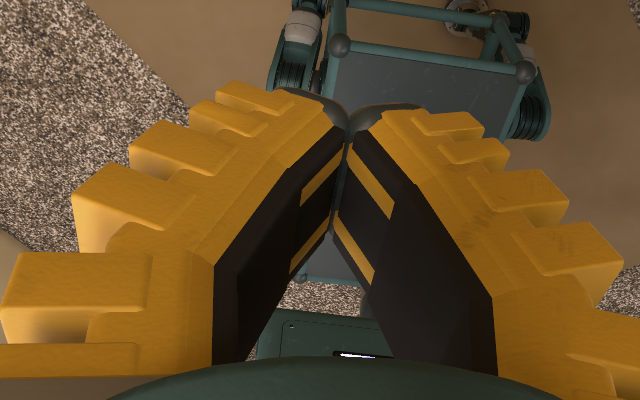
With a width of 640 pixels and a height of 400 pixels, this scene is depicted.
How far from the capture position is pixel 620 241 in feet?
5.556

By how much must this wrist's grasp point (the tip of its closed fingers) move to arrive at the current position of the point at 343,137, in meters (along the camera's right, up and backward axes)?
(0.001, 0.009, 0.010)

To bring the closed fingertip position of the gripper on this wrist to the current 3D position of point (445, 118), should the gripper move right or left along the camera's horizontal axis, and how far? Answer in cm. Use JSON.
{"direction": "right", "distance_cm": 2.0}

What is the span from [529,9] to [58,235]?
4.612 ft

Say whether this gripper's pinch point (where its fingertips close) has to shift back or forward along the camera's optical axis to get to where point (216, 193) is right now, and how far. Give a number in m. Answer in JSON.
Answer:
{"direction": "back", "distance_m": 0.032}

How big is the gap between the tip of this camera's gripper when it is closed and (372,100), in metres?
0.763

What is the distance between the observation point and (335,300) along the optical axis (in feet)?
6.219

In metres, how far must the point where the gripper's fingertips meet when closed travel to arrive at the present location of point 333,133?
0.015

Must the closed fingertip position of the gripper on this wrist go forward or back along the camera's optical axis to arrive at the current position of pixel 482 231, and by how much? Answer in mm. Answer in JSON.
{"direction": "back", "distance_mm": 30}

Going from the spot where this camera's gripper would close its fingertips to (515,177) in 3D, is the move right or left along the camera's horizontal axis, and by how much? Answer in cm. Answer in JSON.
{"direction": "right", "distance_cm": 2.9}

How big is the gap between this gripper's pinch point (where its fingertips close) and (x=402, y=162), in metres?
0.020

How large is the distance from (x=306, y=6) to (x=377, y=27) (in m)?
0.349

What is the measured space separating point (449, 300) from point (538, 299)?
0.013m

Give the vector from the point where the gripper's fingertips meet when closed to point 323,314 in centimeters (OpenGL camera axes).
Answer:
(-0.1, -10.4, -40.7)

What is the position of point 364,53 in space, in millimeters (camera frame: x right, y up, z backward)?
(61, 202, -819)

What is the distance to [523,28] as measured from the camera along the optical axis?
1039mm

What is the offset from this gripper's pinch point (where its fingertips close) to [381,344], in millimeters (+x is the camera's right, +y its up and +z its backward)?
(49, -126, -388)

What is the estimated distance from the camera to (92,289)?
0.069m

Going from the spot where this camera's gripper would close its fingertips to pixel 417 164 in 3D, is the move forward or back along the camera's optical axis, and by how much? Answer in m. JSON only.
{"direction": "back", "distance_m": 0.018}

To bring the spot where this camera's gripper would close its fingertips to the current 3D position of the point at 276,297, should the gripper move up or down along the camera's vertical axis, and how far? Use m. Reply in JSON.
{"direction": "down", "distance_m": 0.020}
